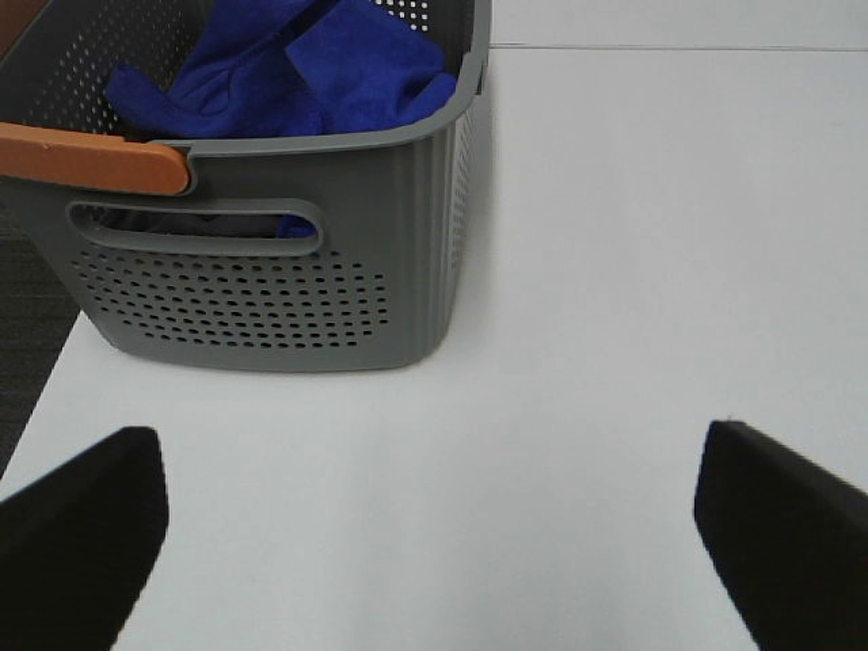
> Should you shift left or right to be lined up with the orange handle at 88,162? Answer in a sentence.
The answer is left.
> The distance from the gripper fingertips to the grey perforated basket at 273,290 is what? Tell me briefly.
My estimate: 252 millimeters.
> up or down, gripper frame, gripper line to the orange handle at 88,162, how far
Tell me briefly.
25 millimeters up in the tool frame.
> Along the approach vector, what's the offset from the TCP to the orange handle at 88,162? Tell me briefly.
About 183 millimeters, forward only.
